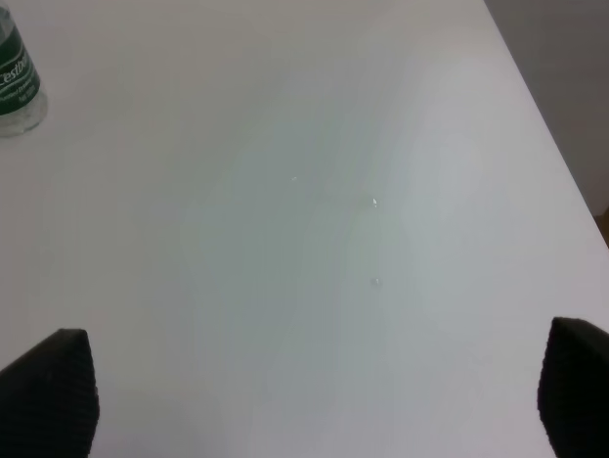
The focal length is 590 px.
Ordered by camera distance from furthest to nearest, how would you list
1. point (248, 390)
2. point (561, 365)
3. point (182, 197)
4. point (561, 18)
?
point (561, 18) > point (182, 197) > point (248, 390) > point (561, 365)

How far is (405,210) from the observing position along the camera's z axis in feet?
1.310

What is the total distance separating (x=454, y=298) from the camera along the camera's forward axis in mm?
361

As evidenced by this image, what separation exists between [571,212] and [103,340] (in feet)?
1.038

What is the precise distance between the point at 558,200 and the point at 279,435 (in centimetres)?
26.0

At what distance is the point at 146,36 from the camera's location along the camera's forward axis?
0.482 meters

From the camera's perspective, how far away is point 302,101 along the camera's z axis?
0.454 m

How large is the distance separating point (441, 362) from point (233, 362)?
116mm

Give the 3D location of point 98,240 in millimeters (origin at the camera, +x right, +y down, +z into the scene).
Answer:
(-123, 7, 357)

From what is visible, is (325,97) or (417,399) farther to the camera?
(325,97)

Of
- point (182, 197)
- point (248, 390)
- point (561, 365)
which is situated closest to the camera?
point (561, 365)

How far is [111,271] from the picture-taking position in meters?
0.345

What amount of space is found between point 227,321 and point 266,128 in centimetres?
15.9

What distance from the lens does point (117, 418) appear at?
0.295 m

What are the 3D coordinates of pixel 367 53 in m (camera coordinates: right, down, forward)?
(0.052, -0.147, 0.500)

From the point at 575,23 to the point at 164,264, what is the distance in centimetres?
60.6

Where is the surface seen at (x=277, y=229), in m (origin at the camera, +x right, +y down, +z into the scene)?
(-0.017, 0.000, 0.377)

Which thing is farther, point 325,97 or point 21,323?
point 325,97

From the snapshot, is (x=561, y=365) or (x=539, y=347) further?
(x=539, y=347)

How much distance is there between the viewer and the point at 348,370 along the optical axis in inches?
12.76

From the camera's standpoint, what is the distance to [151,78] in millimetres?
450

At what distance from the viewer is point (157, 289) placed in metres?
0.341

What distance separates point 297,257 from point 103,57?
0.231m
